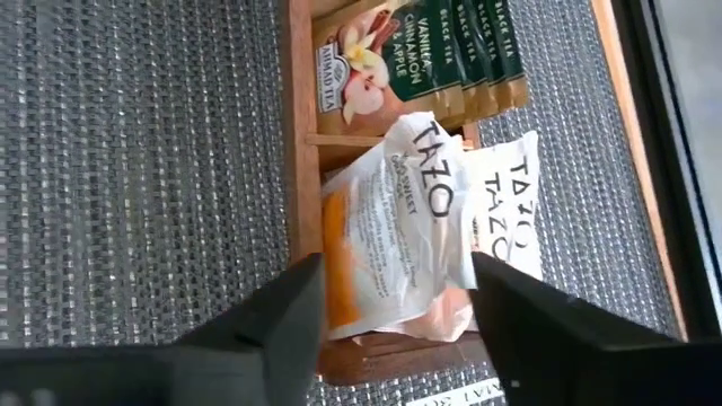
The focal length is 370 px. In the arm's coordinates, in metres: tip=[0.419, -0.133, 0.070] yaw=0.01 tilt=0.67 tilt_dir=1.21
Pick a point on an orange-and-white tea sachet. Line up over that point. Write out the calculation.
Orange-and-white tea sachet: pixel (388, 244)
Going straight down, the gripper lands at: (395, 266)
Offset right in the picture ≈ -0.001 m
Offset up in the picture ≈ 0.007 m
Picture right, in the arm's axes = (cos(yaw), sin(yaw)) = (cos(0.01), sin(0.01)) = (1.000, 0.010)
Picture up, in the arm's axes = (-sin(yaw), cos(yaw)) = (-0.010, 1.000)
Move = offset right × picture right + offset up × picture up = -0.001 × (1.000, 0.010) + 0.007 × (-0.010, 1.000) = (-0.001, 0.007) m
New position = tip + move = (0.419, -0.133) + (-0.001, 0.007) = (0.418, -0.126) m
Distance to move = √((-0.001)² + 0.007²) = 0.007 m
Lined up before the move (within 0.02 m)? 0.007 < 0.02, so yes
